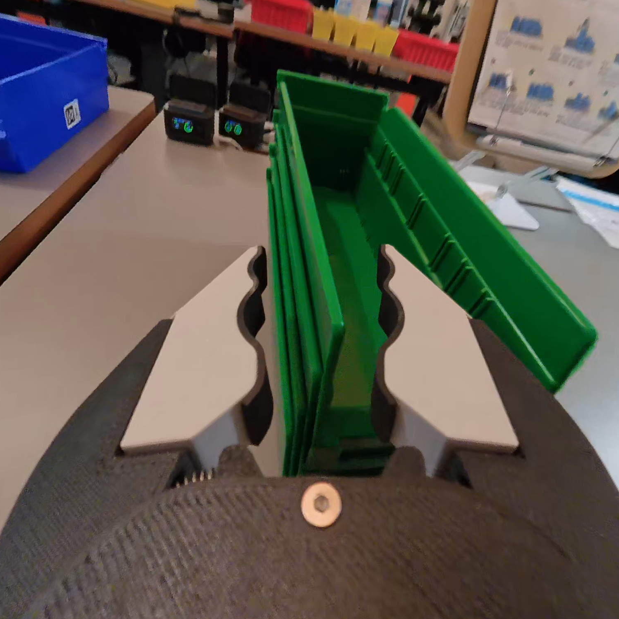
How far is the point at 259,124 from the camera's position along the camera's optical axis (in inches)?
22.25

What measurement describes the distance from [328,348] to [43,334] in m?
0.280

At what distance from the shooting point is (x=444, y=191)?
0.203 metres

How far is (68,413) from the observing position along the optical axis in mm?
247

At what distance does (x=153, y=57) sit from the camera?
155.9cm

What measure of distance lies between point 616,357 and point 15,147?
0.749 meters

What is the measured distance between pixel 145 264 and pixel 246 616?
36.0 centimetres

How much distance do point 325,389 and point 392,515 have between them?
6.5cm

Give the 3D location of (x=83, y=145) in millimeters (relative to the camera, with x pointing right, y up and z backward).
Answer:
(-322, 239, -474)

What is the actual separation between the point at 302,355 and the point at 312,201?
69 mm

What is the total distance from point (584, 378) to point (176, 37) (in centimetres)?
189.7

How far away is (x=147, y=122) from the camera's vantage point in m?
0.629

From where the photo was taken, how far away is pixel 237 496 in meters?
0.055

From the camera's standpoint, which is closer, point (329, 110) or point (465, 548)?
point (465, 548)

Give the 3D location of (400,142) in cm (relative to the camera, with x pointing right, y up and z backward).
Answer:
(7.7, 14.1, -26.1)

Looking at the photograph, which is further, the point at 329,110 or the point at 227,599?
the point at 329,110

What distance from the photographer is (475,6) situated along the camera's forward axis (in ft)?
1.318

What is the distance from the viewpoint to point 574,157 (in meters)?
0.478

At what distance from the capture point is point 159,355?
8.4cm

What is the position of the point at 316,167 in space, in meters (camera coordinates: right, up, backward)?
(0.008, 0.151, -0.336)
